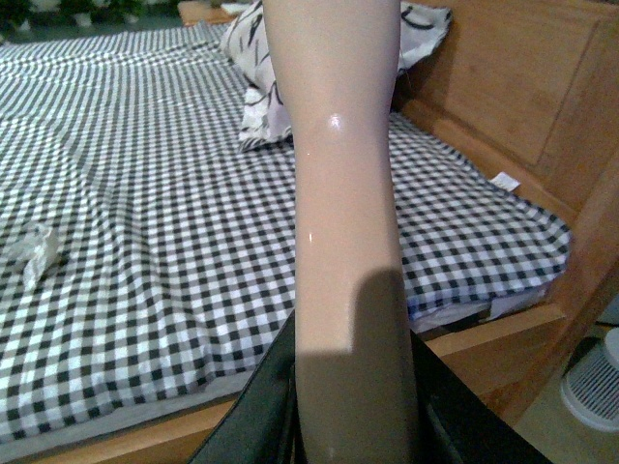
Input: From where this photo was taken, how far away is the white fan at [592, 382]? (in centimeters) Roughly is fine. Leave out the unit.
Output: 79
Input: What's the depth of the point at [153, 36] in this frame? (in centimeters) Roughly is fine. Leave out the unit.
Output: 129
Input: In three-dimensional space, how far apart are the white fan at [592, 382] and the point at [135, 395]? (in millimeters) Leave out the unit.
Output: 882
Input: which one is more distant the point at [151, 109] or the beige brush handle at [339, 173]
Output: point at [151, 109]
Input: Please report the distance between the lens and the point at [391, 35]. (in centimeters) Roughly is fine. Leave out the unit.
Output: 10
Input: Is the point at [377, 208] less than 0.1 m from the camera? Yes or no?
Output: yes
